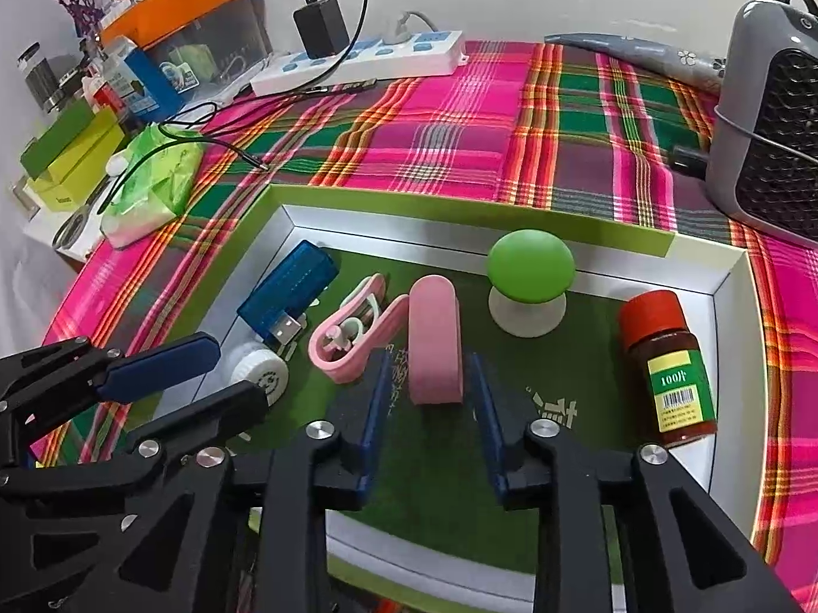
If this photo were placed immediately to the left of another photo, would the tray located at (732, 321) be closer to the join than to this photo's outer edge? yes
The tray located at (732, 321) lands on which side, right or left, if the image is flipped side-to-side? left
